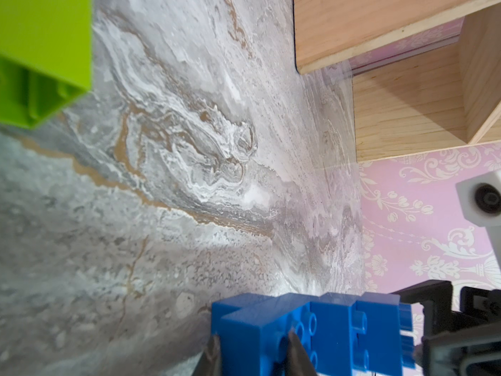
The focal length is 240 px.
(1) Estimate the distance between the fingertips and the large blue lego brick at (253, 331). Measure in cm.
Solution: ~1.5 centimeters
